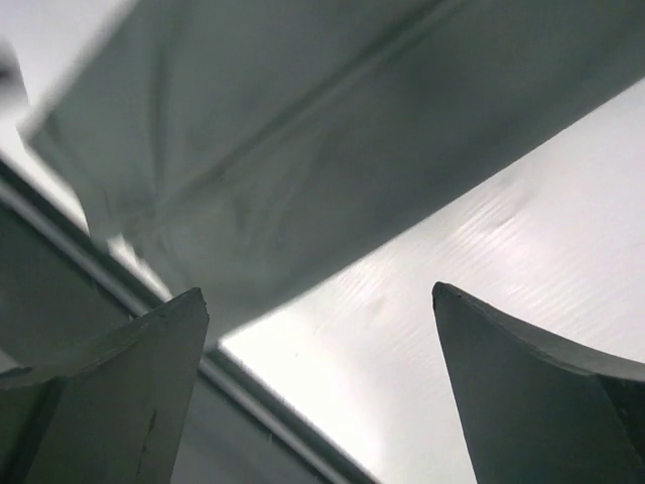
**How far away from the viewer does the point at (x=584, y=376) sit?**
Its depth is about 6.4 centimetres.

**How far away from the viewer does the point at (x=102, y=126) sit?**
Its depth is about 26.8 centimetres.

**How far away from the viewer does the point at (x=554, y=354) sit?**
Its depth is about 7.9 centimetres.

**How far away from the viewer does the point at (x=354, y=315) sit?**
Its depth is about 28.1 centimetres.

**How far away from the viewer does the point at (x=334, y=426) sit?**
Its depth is about 32.0 centimetres.

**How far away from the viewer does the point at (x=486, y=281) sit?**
Its depth is about 25.2 centimetres.

